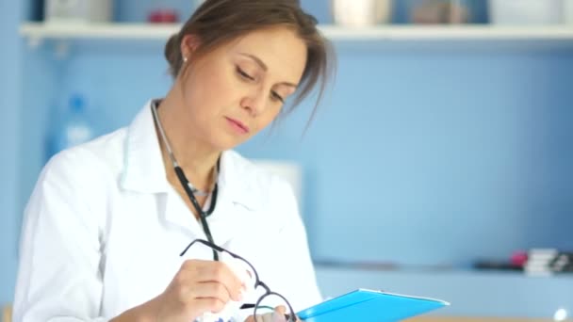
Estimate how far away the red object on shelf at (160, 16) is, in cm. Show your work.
Edges: (147, 16), (178, 16)
True span ≈ 9.0 cm
Span in the image = 178 - 147 = 31 px
Focal length ≈ 940 px
Distance from the camera = focal length * true span / span in the image = 940 * 9.0 / 31 = 272.9 cm
